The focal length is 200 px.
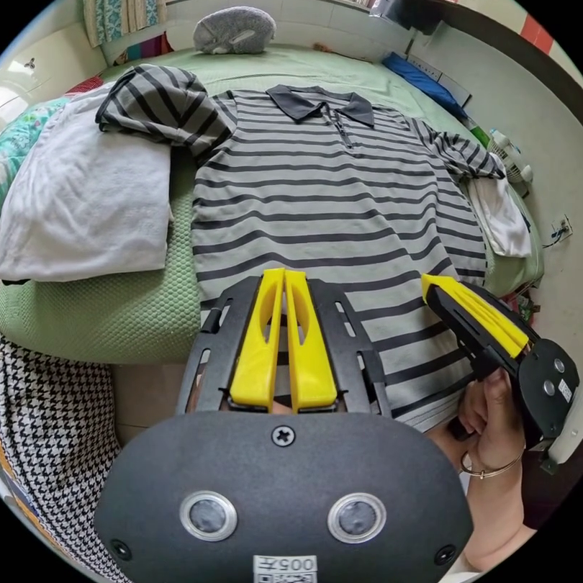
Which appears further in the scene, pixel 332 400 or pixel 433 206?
pixel 433 206

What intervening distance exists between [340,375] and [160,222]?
0.769 ft

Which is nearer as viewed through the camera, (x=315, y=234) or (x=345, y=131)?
(x=315, y=234)

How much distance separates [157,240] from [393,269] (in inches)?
11.19

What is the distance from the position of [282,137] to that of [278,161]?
67 mm

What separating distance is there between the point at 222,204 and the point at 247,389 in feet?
0.780

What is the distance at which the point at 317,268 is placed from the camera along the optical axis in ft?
0.755

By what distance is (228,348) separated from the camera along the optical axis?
76 millimetres

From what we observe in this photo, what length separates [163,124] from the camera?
193 millimetres

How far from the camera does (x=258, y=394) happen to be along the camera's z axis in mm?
64

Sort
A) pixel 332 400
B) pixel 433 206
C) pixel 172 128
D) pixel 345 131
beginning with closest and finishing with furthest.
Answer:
pixel 332 400, pixel 172 128, pixel 433 206, pixel 345 131

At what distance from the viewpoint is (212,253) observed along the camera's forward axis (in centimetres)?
21.7

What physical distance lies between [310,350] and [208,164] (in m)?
0.293

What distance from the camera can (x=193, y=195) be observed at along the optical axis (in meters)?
0.234

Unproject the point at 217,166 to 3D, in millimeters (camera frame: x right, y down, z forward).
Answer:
(-108, -182, 250)

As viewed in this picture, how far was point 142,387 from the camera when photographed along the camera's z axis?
51.5 cm

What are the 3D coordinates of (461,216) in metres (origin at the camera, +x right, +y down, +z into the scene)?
(0.330, -0.140, 0.291)

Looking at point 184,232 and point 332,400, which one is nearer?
point 332,400

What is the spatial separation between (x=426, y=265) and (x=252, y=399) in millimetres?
284

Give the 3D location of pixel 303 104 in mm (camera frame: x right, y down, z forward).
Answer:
(29, -403, 323)

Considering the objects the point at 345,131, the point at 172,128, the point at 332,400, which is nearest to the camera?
the point at 332,400

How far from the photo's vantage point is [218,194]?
24.0cm

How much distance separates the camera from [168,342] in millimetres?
215
